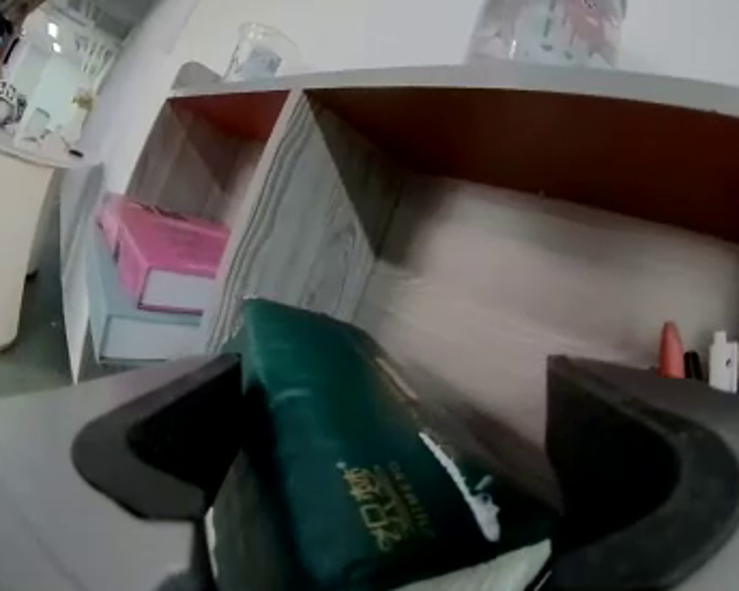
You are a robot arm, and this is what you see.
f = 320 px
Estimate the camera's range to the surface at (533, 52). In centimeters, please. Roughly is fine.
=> approximately 12cm
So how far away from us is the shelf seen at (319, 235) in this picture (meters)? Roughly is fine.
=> approximately 0.22m
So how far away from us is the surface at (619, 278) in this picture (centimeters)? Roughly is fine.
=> approximately 18cm
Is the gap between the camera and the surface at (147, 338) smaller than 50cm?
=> yes
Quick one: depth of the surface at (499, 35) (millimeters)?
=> approximately 124mm
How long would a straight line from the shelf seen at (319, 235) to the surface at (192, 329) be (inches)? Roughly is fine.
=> approximately 4in
